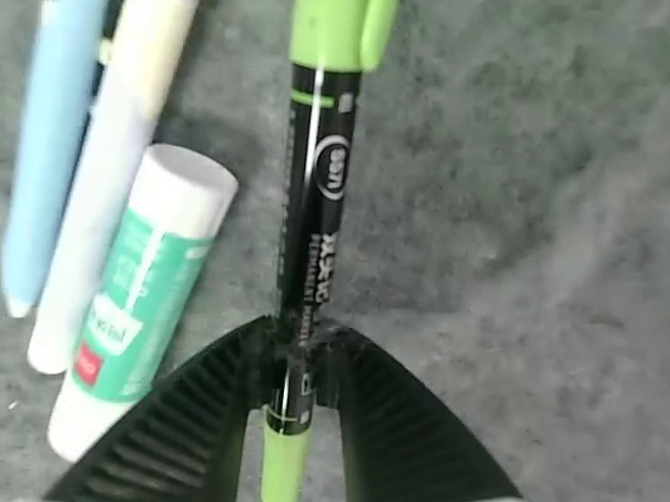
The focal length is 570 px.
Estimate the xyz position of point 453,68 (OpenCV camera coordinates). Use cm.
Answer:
(2.5, -3.8, 11.8)

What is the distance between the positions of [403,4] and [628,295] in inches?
3.45

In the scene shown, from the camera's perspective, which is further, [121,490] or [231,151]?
[231,151]

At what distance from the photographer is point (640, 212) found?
13.0 cm

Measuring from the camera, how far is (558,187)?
0.13m

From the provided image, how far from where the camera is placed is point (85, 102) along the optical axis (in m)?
0.12

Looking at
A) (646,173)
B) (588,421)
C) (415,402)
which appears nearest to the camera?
(415,402)

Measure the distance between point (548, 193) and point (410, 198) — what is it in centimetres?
3.1

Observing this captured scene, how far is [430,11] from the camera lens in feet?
0.37

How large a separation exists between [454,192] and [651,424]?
0.09 metres

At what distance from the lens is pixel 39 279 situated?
13.2cm

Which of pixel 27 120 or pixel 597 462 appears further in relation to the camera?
pixel 597 462

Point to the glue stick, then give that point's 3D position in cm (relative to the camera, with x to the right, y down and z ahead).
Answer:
[141,305], at (-4.1, 1.2, 12.2)

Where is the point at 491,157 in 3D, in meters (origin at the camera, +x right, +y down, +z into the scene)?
(0.035, -0.021, 0.125)

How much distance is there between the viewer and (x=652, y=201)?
129 millimetres

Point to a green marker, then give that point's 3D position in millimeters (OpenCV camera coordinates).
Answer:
(321,170), at (-2, -14, 97)

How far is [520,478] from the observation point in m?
0.17

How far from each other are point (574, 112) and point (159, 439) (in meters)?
0.10

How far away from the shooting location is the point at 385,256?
0.14m
